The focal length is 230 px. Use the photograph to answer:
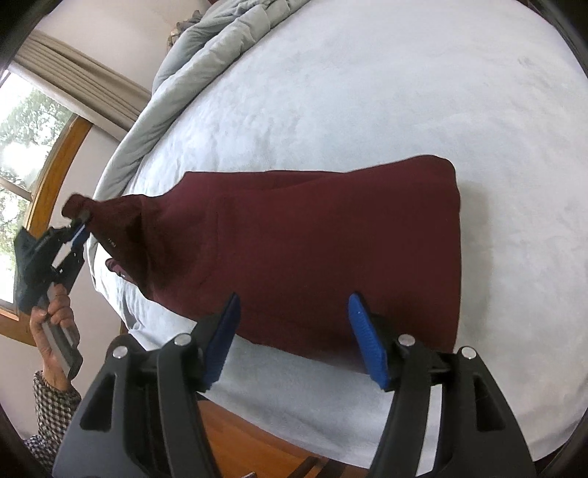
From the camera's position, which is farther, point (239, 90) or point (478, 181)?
point (239, 90)

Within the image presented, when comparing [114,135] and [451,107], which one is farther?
[114,135]

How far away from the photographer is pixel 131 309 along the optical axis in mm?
377

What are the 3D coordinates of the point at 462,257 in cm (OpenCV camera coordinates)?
(12.3, 1.1, 13.4)

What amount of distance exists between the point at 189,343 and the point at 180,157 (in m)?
0.511

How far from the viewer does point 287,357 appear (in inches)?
7.24

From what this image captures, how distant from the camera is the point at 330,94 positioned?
0.940ft

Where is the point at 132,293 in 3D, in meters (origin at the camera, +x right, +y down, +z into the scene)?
(-0.333, 0.105, 0.373)

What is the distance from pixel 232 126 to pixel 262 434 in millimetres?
478

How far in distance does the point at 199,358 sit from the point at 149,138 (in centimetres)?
81.4

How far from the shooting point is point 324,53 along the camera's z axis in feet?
1.135

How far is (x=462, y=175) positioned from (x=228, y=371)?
0.299m

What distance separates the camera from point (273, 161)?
28.6 centimetres

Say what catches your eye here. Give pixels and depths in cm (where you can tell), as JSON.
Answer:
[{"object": "window", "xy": [22, 147]}, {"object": "pale bed sheet", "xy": [368, 92], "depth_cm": 25.0}, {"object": "grey duvet", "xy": [206, 48]}]

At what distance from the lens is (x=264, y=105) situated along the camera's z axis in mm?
366

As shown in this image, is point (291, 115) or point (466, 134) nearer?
point (466, 134)

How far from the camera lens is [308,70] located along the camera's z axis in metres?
0.347

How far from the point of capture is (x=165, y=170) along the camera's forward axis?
18.90 inches
